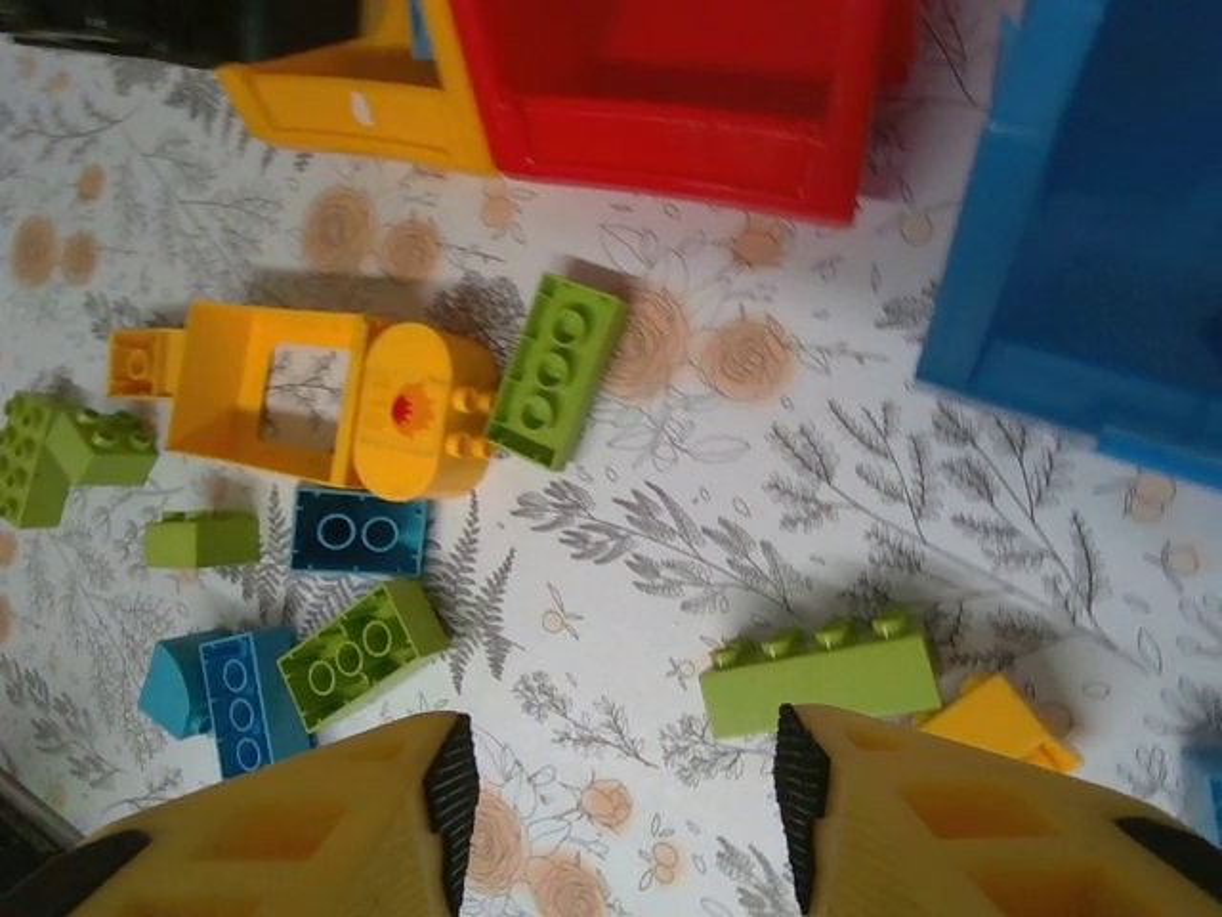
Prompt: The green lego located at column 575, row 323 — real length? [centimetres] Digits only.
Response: 6.3

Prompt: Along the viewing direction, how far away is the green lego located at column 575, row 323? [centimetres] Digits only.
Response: 26.2

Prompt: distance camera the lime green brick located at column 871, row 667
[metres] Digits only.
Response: 0.199

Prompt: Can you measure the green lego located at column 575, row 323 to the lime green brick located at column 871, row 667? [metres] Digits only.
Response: 0.147

